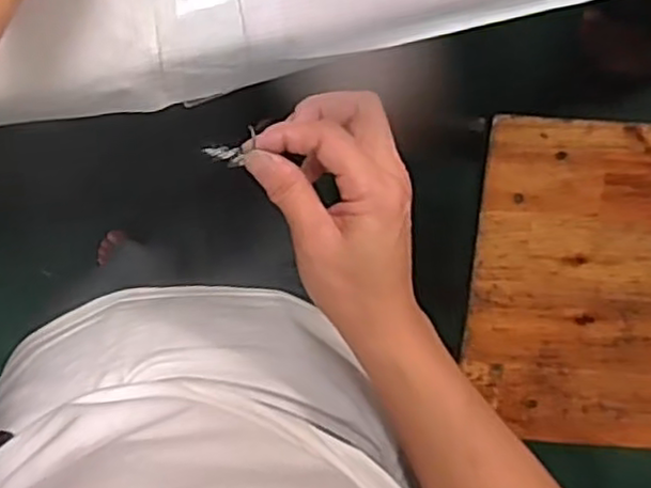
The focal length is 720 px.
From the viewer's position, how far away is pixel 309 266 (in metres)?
0.357

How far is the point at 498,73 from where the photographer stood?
46.55 inches

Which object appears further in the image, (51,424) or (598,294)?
(598,294)

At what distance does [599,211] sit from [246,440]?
0.489 metres

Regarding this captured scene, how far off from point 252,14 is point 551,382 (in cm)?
47.2

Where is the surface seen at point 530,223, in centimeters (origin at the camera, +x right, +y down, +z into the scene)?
(17.7, -2.1, 71.2)

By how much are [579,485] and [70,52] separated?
145.4 cm

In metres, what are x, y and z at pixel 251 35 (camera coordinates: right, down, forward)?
(-0.050, -0.139, 0.472)

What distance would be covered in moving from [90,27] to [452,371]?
305 mm

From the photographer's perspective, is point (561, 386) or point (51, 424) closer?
point (51, 424)

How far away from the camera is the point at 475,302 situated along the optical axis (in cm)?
72.3

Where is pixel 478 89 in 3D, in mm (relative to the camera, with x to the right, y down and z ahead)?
(221, -239, 1165)

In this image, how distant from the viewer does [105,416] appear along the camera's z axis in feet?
1.182

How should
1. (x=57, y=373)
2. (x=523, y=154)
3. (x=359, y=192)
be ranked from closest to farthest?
(x=359, y=192) < (x=57, y=373) < (x=523, y=154)

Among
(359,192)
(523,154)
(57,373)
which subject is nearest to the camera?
(359,192)

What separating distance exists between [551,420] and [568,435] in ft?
0.076

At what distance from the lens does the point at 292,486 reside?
294 millimetres

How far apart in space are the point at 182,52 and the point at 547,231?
40.0 centimetres

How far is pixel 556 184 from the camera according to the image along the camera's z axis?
2.327 ft

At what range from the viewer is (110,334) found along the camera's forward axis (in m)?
0.437

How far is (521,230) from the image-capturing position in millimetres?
711

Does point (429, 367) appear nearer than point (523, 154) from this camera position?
Yes

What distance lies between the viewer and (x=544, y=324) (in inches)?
29.06
